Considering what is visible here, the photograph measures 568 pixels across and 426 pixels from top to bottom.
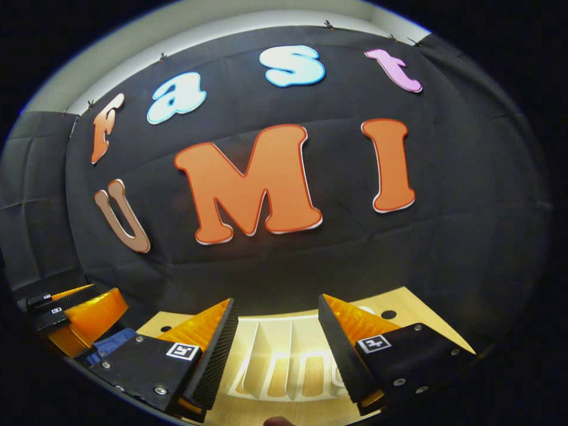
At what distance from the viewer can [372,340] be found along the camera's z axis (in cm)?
6.6

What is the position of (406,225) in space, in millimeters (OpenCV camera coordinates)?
(377, 41, 496)

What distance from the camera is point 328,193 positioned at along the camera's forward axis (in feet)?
1.536

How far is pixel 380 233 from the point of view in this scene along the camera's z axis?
50.1cm

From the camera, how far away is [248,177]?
452mm

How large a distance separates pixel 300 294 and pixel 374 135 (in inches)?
23.34

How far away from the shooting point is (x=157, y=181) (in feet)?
1.499

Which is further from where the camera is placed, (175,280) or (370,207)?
(175,280)

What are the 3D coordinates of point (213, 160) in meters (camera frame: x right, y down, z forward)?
(-0.177, -0.155, 0.445)

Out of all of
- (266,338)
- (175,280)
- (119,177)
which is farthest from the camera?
(175,280)

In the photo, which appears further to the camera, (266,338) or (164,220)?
(164,220)

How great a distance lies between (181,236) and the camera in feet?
1.656

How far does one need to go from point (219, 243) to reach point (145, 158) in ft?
1.243

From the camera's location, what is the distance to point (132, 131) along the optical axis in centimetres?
42.3

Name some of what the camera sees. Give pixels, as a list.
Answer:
- blue schoolbag [110,344]

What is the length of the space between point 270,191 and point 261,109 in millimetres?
248

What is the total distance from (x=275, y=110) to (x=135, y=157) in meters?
0.455

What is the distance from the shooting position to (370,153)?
443 millimetres
